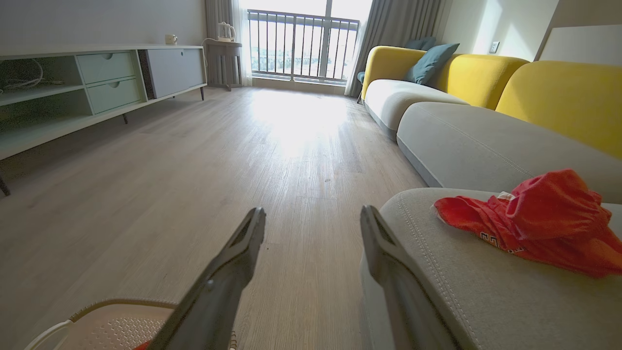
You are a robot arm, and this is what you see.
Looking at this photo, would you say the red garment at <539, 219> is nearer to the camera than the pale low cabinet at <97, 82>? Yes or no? Yes
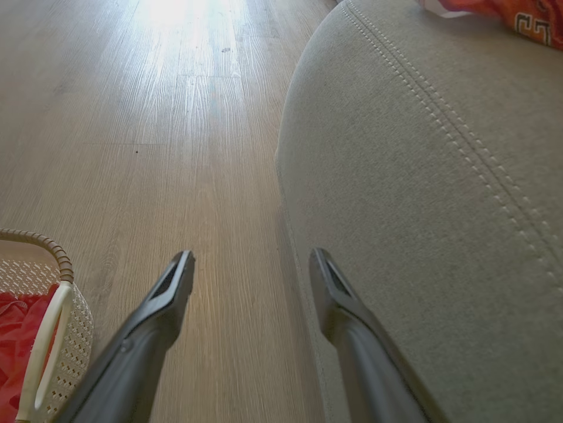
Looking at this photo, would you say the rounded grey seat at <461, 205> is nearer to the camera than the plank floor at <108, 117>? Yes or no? Yes
